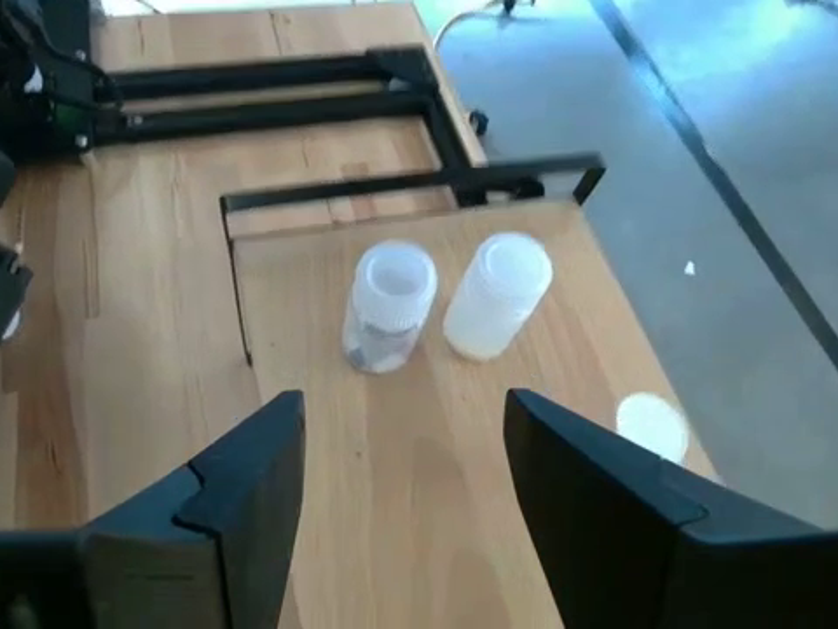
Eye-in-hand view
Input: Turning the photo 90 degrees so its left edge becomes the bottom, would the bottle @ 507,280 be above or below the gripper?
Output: above
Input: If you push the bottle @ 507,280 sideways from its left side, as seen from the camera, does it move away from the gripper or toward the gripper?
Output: away from the gripper
